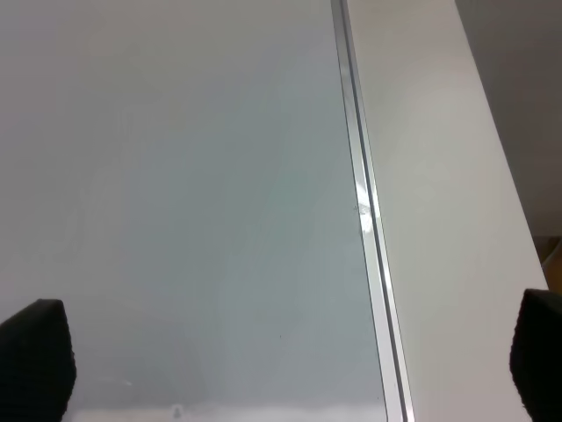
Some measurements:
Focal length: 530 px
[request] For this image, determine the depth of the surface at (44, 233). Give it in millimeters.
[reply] About 399 mm.
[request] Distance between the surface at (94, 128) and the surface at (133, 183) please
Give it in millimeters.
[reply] Around 75 mm, point to point.
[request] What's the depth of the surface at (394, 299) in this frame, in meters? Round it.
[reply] 0.38 m or so.
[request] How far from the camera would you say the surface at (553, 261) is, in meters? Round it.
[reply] Close to 1.13 m.
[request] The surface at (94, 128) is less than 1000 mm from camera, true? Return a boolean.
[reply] True
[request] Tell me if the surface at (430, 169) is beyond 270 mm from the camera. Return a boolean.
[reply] True
